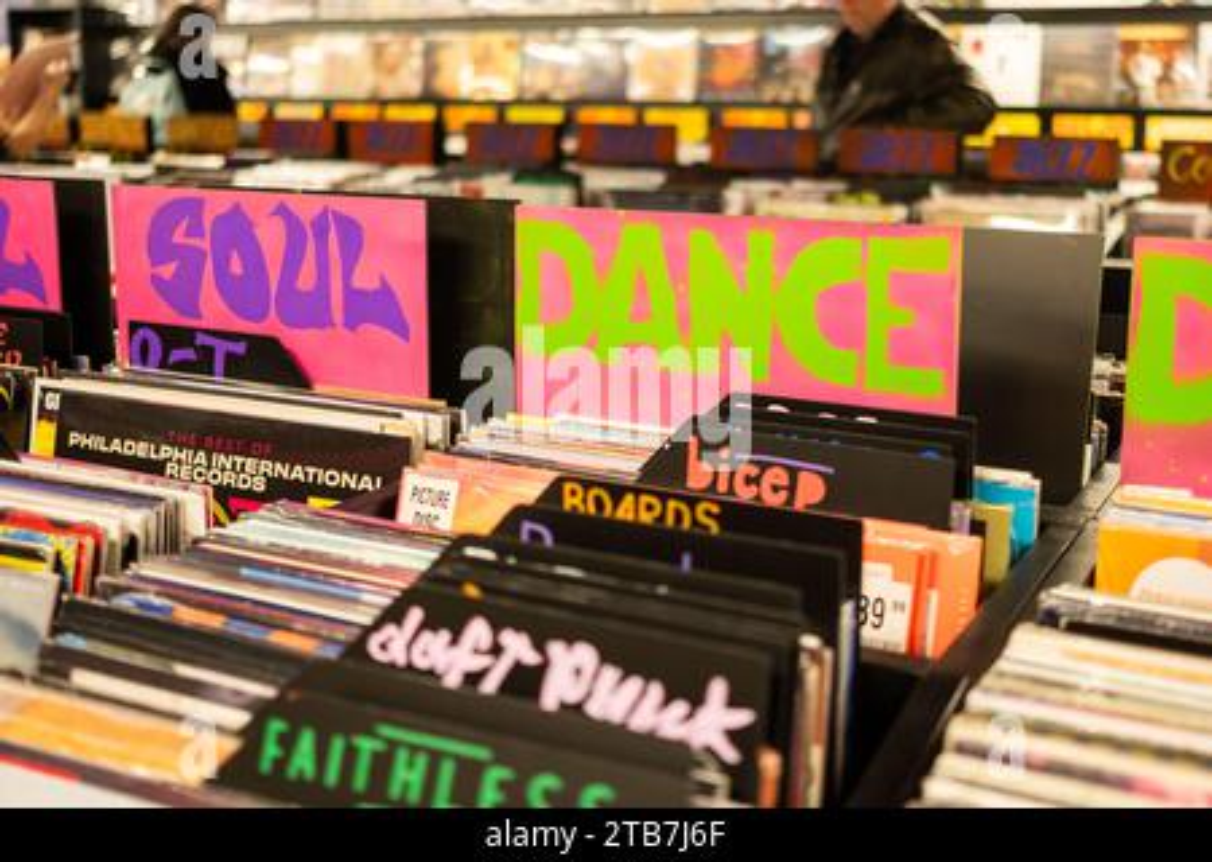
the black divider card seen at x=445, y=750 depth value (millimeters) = 1449
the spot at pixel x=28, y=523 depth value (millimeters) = 1780
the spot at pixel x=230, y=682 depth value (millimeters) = 1561
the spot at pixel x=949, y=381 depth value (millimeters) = 1968
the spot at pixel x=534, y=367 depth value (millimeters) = 2120
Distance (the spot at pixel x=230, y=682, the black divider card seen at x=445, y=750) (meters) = 0.200
